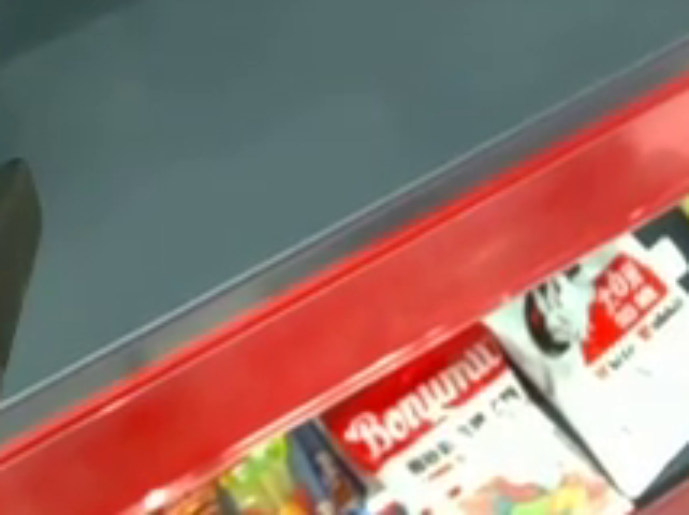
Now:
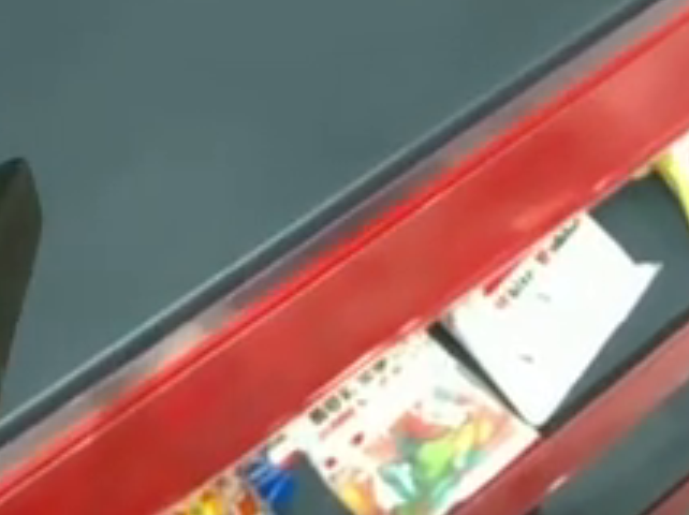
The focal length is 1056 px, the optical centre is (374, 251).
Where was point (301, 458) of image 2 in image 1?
[398, 509]
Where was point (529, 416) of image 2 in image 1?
[625, 488]
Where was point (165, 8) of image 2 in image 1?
[313, 15]
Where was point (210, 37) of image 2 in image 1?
[350, 37]
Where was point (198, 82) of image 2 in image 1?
[337, 71]
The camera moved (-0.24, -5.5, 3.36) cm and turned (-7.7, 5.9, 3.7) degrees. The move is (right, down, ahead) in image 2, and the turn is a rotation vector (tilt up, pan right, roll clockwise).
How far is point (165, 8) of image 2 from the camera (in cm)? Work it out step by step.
In image 1: (313, 15)
Lens distortion: small
With the camera's turn undone = (313, 15) rotated by (7.7, -5.9, -3.7) degrees = (177, -135)
Shift in y = -135 - 8 = -143 px
Pixels from centre = -135 - 251 = -386 px
Depth = (focal length × move down - pixels from centre × move ahead) / shift = (1056 × (-5.5) - (-386) × 3.36) / (-143) = (-5808 - (-1296.96)) / (-143) = -4511.04 / (-143) = 31.5 cm
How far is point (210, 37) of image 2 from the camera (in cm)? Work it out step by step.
In image 1: (350, 37)
Lens distortion: small
With the camera's turn undone = (350, 37) rotated by (7.7, -5.9, -3.7) degrees = (218, -113)
Shift in y = -113 - 37 = -150 px
Pixels from centre = -113 - 251 = -364 px
Depth = (focal length × move down - pixels from centre × move ahead) / shift = (1056 × (-5.5) - (-364) × 3.36) / (-150) = (-5808 - (-1223.04)) / (-150) = -4584.96 / (-150) = 30.6 cm
